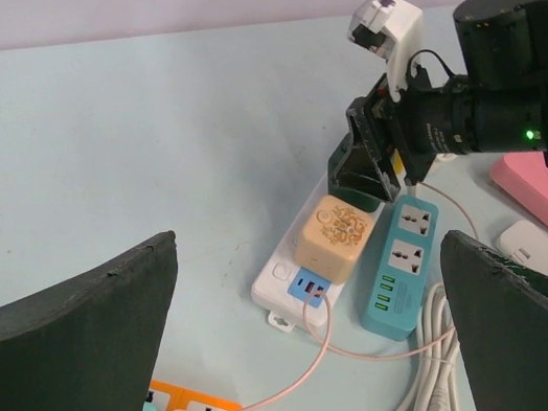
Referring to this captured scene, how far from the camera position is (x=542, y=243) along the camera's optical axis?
1.635ft

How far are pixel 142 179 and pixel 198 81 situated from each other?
0.597ft

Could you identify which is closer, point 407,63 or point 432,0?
point 407,63

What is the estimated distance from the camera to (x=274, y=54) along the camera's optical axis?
0.683 m

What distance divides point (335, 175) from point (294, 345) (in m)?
0.170

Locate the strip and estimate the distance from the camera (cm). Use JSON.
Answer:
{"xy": [284, 287], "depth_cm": 43.7}

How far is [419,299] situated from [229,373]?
0.638 feet

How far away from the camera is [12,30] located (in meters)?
0.641

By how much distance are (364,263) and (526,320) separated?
1.340 ft

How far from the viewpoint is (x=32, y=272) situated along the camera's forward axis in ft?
1.537

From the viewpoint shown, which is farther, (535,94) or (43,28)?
(43,28)

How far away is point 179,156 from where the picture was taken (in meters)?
0.561

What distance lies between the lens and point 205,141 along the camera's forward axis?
57.7 centimetres

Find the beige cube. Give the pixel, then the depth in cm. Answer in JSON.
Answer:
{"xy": [339, 237], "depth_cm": 40.4}

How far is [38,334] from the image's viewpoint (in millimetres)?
79

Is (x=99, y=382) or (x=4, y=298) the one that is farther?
(x=4, y=298)

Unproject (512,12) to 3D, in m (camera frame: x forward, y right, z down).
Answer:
(0.254, 0.144, -0.116)

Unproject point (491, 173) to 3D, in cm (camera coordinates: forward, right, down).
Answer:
(54.4, 27.4, -4.1)

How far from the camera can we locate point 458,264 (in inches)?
5.05
